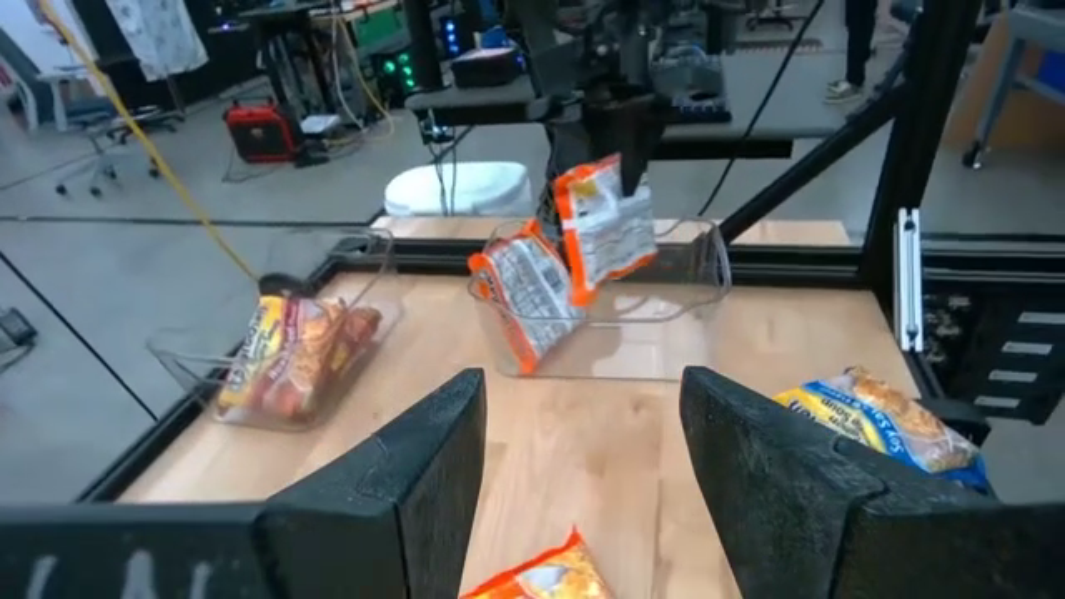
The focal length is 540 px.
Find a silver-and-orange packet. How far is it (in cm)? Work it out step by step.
Pixel: (525, 300)
Edge pixels: (496, 241), (556, 343)
Size in pixels = √((556 − 496)² + (343 − 241)²) = 118 px
True size ≈ 12.7 cm
Distance from the camera = focal length × true size ÷ size in pixels = 540 × 12.7 ÷ 118 = 58.1 cm
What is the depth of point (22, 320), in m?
2.477
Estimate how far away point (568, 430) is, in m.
0.510
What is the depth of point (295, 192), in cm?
353.3
